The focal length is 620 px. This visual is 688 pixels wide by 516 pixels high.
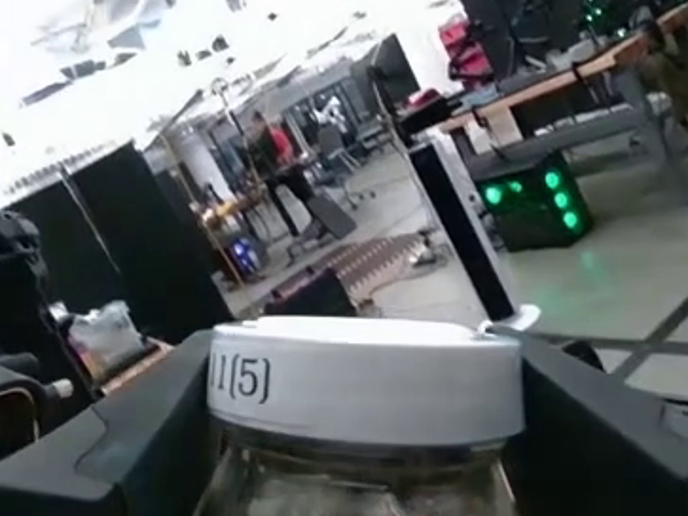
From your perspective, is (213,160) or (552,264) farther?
(213,160)

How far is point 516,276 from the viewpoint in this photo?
3.783 meters

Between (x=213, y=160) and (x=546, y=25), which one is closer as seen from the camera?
(x=546, y=25)

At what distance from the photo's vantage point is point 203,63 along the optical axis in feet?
18.543

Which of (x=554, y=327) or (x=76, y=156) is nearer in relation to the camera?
(x=554, y=327)

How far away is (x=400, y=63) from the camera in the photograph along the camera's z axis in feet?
16.293

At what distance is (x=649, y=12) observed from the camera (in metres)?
3.608

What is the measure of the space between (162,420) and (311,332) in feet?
0.079

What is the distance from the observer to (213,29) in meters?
5.589

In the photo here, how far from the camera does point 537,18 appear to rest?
422.8 cm

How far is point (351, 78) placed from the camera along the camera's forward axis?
5737 mm

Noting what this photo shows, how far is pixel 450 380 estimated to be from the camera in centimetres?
8.0

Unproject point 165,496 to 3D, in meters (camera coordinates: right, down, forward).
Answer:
(-0.022, 0.030, 0.075)

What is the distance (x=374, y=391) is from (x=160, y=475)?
0.093 ft

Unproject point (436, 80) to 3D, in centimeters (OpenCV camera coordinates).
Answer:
(73.3, -142.7, 499.4)

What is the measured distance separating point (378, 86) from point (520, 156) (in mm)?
1371

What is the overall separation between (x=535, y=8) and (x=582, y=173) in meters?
1.208
